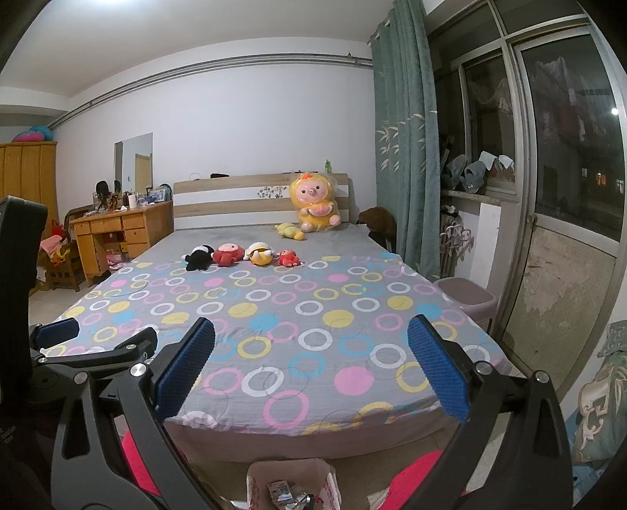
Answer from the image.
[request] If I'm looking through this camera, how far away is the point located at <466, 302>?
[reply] 2.9 ft
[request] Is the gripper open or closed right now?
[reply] Open
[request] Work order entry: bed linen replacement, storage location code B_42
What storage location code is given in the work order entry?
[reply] B_42
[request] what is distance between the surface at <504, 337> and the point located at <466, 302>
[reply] 2.1 ft
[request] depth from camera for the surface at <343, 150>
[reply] 7.5 ft
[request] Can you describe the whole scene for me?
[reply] This is a bedroom with a large bed covered by a grey sheet patterned with colourful circles and rings, with several plush toys near the headboard. A wooden desk and a mirror are on the left, and a green curtain, a window and a glazed door are on the right. Black gripper arms with blue pads reach in from the bottom of the view, and a small bin sits on the floor in front of the bed.
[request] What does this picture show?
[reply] It shows a bedroom with a patterned bed and plush toys, seen from behind a pair of black gripper arms with blue pads.
